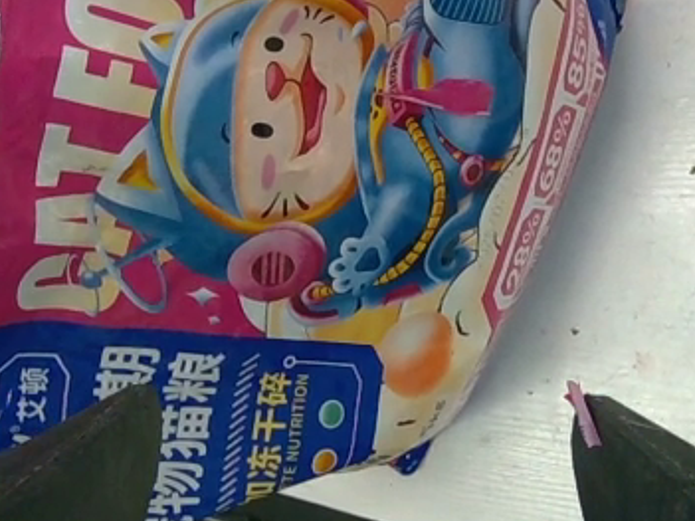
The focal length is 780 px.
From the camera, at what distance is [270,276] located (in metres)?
0.277

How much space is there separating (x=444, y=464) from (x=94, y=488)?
1.210 ft

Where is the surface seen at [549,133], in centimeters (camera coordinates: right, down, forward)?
(8.6, -5.3, 33.0)

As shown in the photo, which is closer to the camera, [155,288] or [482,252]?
[155,288]

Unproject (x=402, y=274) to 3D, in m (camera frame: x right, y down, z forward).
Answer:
(0.022, 0.006, 0.310)

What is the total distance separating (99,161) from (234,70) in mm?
49

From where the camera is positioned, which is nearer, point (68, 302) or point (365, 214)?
point (68, 302)

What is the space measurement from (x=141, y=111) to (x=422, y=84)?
10.3cm

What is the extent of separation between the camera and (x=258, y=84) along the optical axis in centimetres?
24.9

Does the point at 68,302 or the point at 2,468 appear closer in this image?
the point at 2,468

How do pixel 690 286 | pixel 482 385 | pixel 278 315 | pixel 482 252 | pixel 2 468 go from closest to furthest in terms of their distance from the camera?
pixel 2 468
pixel 278 315
pixel 482 252
pixel 690 286
pixel 482 385

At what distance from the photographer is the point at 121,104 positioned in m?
0.227

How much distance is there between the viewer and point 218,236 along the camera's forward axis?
260 millimetres

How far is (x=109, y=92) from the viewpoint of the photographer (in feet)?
0.735

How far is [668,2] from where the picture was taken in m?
0.391

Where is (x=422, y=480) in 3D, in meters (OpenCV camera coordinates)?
(0.046, 0.134, 0.467)

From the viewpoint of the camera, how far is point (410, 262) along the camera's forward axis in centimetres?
30.8

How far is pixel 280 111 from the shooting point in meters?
0.255

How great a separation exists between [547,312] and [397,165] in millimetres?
178

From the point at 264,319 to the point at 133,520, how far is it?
0.152m

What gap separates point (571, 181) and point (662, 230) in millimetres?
55

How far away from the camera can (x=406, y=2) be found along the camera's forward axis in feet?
0.862

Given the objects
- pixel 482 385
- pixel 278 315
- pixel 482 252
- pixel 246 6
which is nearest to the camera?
pixel 246 6
